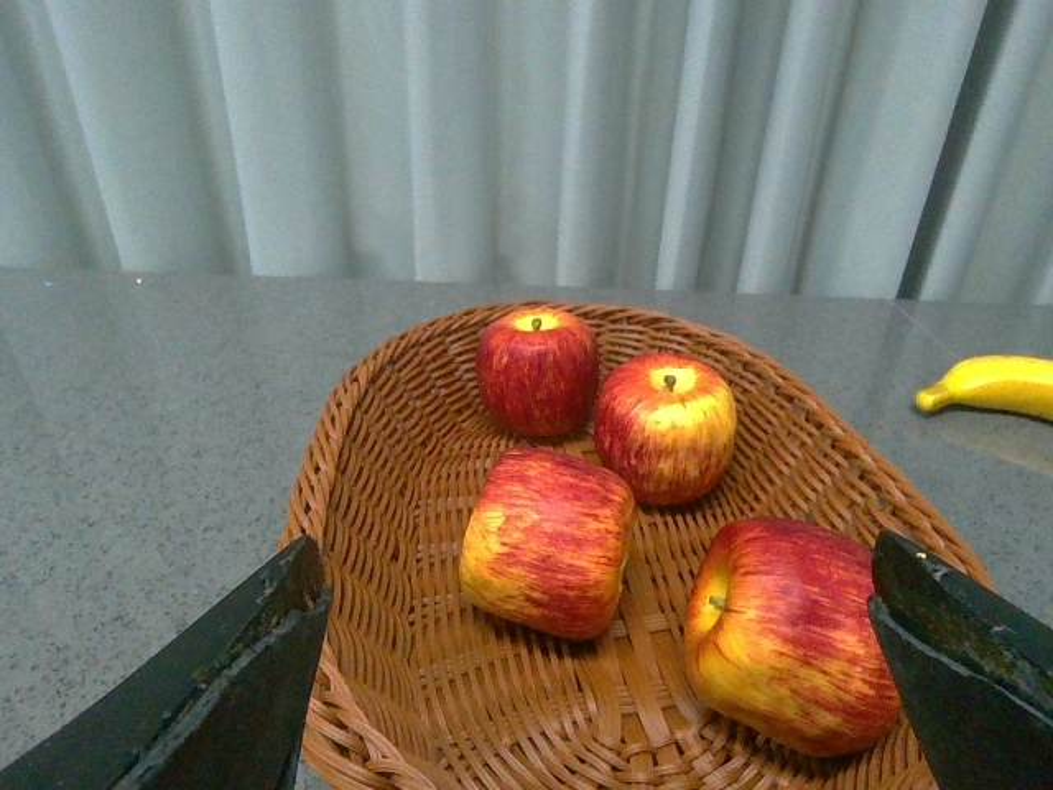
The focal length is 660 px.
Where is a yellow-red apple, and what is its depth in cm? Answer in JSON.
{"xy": [667, 418], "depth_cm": 29.8}
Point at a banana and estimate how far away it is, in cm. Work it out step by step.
Pixel: (999, 382)
Endpoints: (983, 407), (987, 356)
Size in the image = √((987 - 983)² + (407 - 356)²) = 51 px
Real size ≈ 3.6 cm
Distance = focal length × real size / size in the image = 660 × 3.6 / 51 = 46.6 cm
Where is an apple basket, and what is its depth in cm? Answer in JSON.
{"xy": [436, 695], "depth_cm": 23.5}
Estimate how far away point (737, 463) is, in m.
0.34
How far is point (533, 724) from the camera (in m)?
0.23
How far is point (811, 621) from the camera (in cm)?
18.7
